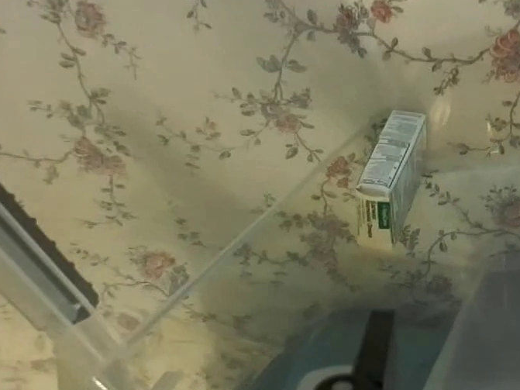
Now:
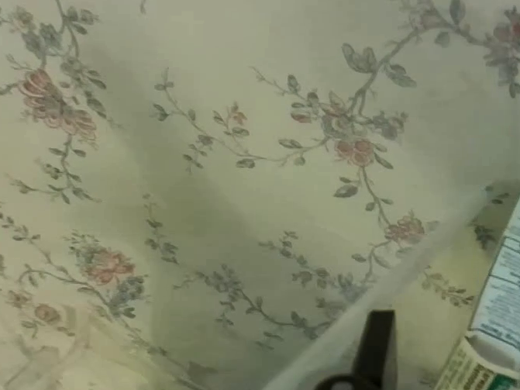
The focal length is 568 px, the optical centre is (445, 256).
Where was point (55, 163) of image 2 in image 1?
[106, 198]
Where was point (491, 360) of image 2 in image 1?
[372, 195]
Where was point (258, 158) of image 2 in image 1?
[231, 149]
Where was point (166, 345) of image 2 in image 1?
[213, 310]
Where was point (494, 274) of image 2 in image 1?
[372, 158]
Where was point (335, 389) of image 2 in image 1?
on the gripper
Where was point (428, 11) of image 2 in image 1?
[297, 22]
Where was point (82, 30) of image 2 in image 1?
[103, 102]
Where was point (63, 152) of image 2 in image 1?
[110, 189]
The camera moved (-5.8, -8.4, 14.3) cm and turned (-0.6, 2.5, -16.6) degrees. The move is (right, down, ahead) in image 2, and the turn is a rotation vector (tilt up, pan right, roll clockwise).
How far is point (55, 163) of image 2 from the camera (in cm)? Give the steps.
In image 1: (106, 198)
Lens distortion: small
Without the rotation = (106, 198) rotated by (0.6, -2.5, 16.6) degrees = (104, 90)
Parallax in y = 90 - 163 = -73 px
Pixels from centre = 90 - 256 = -166 px
Depth = (focal length * move down - pixels from centre * move ahead) / parallax = (568 * (-8.4) - (-166) * 14.3) / (-73) = (-4771.2 - (-2373.8)) / (-73) = -2397.4 / (-73) = 32.8 cm
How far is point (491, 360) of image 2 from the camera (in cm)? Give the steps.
In image 1: (372, 195)
Lens distortion: small
Without the rotation = (372, 195) rotated by (0.6, -2.5, 16.6) degrees = (368, 167)
Parallax in y = 167 - 360 = -193 px
Pixels from centre = 167 - 256 = -89 px
Depth = (focal length * move down - pixels from centre * move ahead) / parallax = (568 * (-8.4) - (-89) * 14.3) / (-193) = (-4771.2 - (-1272.7)) / (-193) = -3498.5 / (-193) = 18.1 cm
